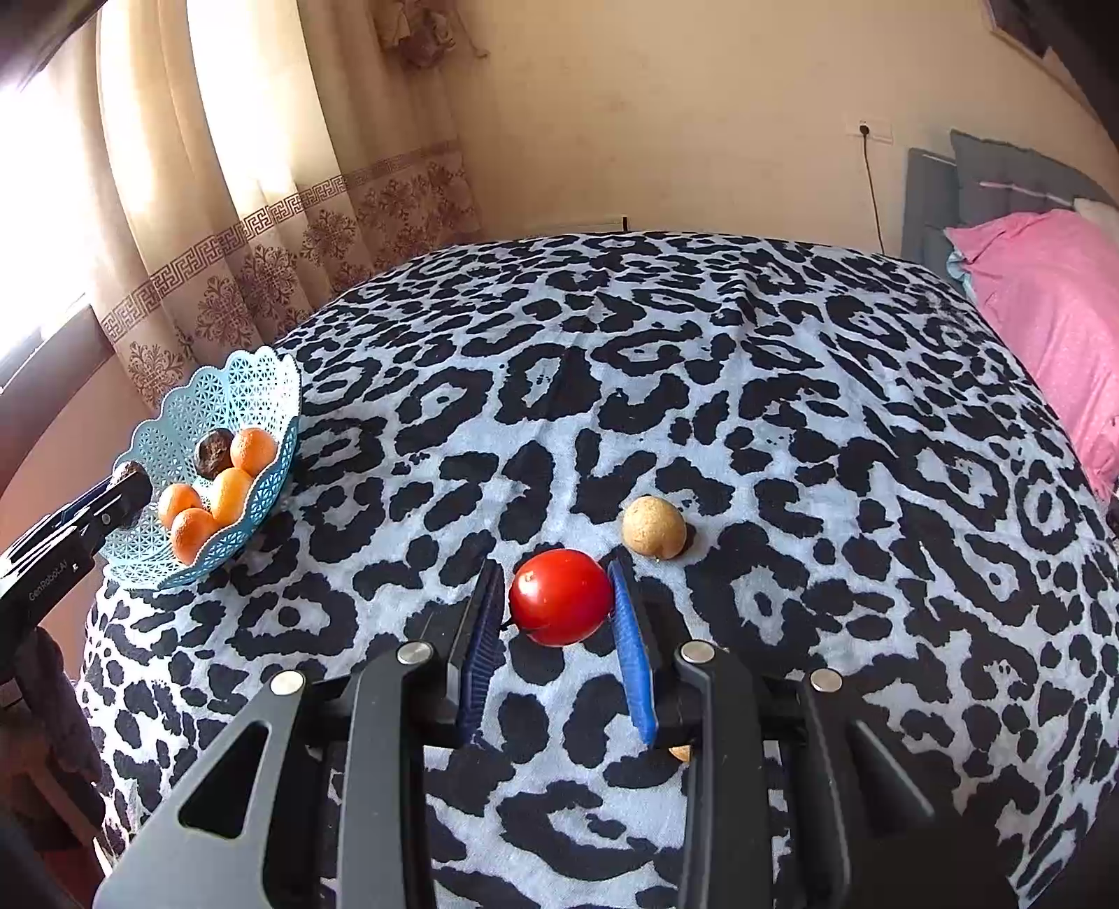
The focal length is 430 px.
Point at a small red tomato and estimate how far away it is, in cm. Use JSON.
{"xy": [561, 598], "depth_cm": 10.6}
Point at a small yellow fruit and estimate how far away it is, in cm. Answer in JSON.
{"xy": [654, 528], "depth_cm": 16.8}
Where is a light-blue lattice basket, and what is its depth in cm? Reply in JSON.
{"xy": [254, 389], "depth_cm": 29.5}
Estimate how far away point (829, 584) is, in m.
0.154
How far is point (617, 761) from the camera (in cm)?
12.8
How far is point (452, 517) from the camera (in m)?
0.217
